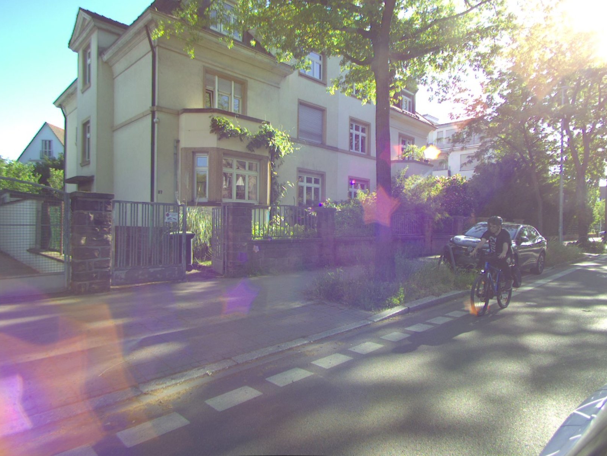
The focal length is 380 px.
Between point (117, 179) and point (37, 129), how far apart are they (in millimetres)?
47122

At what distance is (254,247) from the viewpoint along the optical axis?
9618mm

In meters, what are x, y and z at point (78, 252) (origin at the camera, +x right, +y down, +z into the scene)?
(-4.09, 0.44, 6.65)

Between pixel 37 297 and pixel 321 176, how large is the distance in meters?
14.6

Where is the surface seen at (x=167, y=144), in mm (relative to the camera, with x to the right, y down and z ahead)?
(-4826, -2843, 13096)

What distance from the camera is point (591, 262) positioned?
16291 millimetres

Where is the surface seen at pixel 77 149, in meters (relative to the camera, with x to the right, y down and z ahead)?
(-10.73, -3.59, 17.24)

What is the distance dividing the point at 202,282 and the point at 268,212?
7.53m

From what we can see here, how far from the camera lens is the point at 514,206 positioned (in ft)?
88.6

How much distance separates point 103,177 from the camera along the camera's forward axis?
50.9 ft

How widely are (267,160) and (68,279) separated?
929cm

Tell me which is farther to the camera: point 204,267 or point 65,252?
point 204,267

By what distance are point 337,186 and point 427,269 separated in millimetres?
10894

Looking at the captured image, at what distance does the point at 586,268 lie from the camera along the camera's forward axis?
14.0m

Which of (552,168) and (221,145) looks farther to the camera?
(552,168)

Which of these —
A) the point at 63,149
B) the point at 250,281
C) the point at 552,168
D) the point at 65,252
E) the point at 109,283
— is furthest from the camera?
the point at 552,168

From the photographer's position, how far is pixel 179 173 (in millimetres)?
13347

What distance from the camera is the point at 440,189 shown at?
2151cm

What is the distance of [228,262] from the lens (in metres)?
9.30

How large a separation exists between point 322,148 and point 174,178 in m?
8.34

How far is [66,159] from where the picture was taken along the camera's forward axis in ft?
69.3

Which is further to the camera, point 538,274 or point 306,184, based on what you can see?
point 306,184

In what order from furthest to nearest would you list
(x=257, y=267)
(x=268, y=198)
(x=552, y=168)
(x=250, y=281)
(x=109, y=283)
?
(x=552, y=168) → (x=268, y=198) → (x=257, y=267) → (x=250, y=281) → (x=109, y=283)
